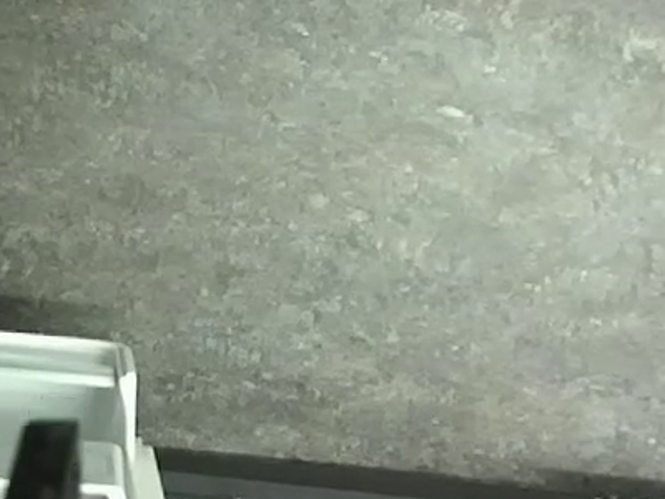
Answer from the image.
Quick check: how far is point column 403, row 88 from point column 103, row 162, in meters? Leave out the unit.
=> 0.337
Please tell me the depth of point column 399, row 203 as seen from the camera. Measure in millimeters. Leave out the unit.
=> 1397
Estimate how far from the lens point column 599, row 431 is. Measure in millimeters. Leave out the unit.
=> 1505
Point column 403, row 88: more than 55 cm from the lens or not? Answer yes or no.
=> yes
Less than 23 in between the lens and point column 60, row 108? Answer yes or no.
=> no
